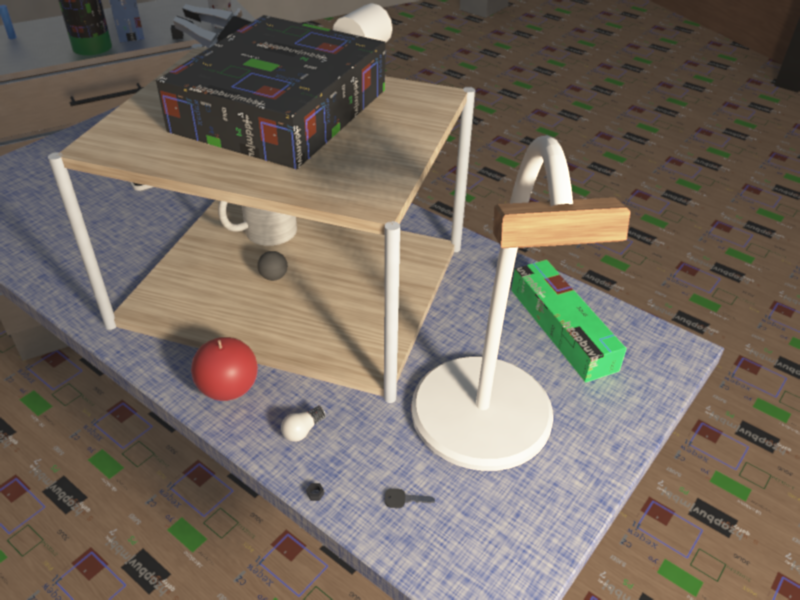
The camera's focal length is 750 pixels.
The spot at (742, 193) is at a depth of 259.9 cm.
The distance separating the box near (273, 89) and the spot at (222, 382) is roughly 31.7 cm.
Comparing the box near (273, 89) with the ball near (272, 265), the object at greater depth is the ball.
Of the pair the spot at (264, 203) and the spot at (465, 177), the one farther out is the spot at (465, 177).
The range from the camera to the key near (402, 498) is 76.4 cm.
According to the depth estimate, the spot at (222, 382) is 81.7 cm from the camera.
